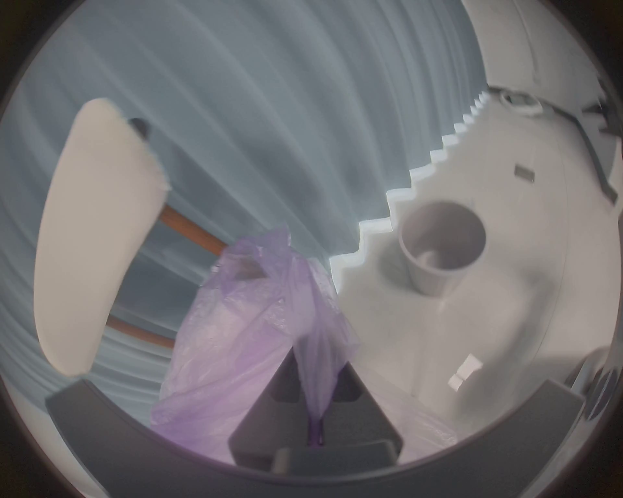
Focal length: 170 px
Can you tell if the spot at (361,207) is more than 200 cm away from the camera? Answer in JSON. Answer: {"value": false}
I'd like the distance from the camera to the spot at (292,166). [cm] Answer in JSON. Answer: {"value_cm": 39.5}
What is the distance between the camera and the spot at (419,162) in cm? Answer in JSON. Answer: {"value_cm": 69.5}
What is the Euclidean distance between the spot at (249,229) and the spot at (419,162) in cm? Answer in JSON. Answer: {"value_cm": 85.1}
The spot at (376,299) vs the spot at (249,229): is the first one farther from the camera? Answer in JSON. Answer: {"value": true}
